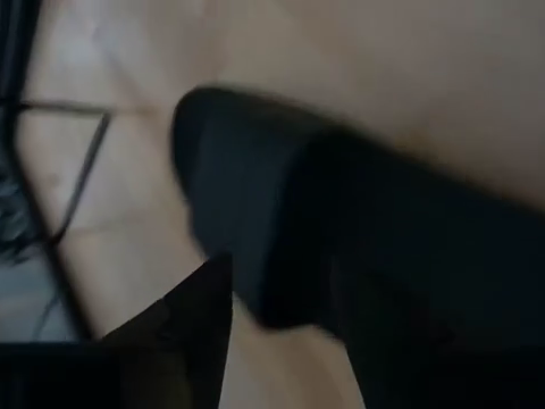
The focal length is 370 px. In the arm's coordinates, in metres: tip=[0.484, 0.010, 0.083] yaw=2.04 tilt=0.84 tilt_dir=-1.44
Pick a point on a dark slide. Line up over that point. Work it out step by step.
Dark slide: pixel (361, 250)
Where the gripper would land: (383, 244)
Offset right in the picture ≈ -0.010 m
Offset up in the picture ≈ -0.004 m
Picture right, in the arm's axes = (cos(yaw), sin(yaw)) = (cos(2.04), sin(2.04)) = (-0.452, 0.892)
Picture up, in the arm's axes = (-sin(yaw), cos(yaw)) = (-0.892, -0.452)
Move = offset right × picture right + offset up × picture up = -0.010 × (-0.452, 0.892) + (-0.004) × (-0.892, -0.452) = (0.008, -0.007) m
Target = tip + move = (0.484, 0.010) + (0.008, -0.007) = (0.492, 0.003) m
Distance to move = √(0.008² + (-0.007)²) = 0.011 m
Already lined up (within 0.02 m)? 0.011 < 0.02, so yes
